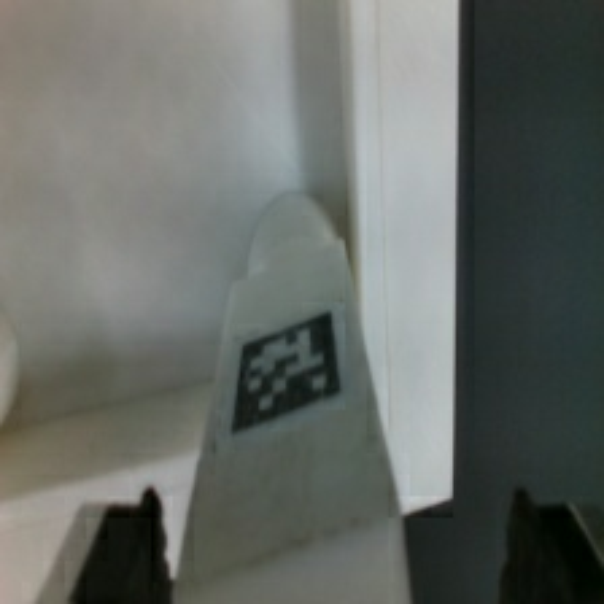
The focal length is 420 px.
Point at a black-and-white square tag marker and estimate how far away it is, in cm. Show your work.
Position in the image: (295, 368)
Endpoints: (238, 389), (336, 352)
Apparent span = √((336 − 238)² + (389 − 352)²) = 105 px
Physical span ≈ 2.1 cm
Distance = focal length × physical span / apparent span = 420 × 2.1 / 105 = 8.4 cm
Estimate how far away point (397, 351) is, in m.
0.131
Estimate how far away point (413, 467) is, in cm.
14.1
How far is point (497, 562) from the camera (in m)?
0.189
